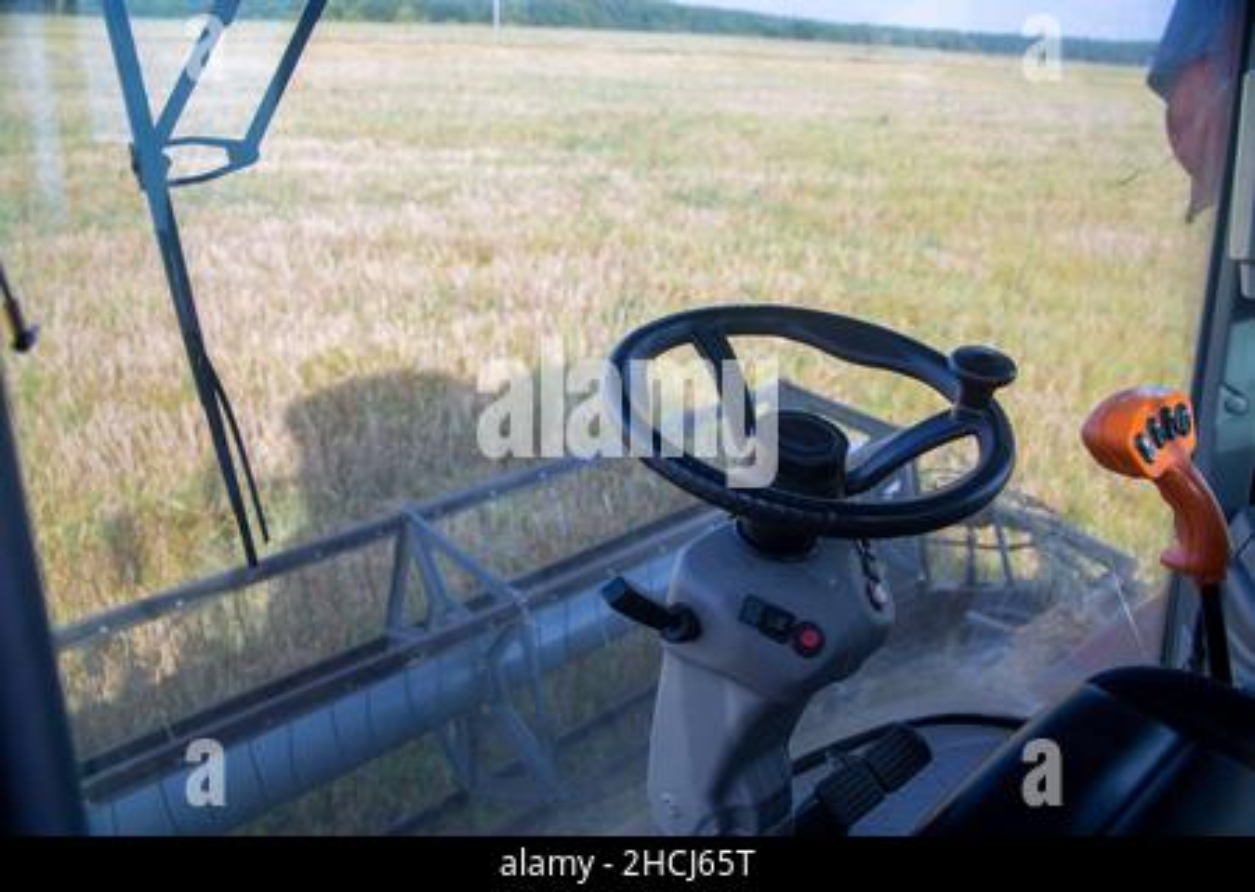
(1) Can you tell how far the orange control lever at pixel (1169,466) is from the camera?
Solution: approximately 6.0 ft
(2) Compare the depth of the foot pedal at pixel (863,781) and the surface at (606,519). Which is farther?
Solution: the surface at (606,519)
(3) Has the steering wheel at pixel (818,439) got more than 7.8 ft of space between it and the camera? Reply YES or NO.
Solution: NO
(4) Distance from the steering wheel at pixel (818,439) to the gray plastic housing at pixel (751,678)?
Solution: approximately 0.8 ft
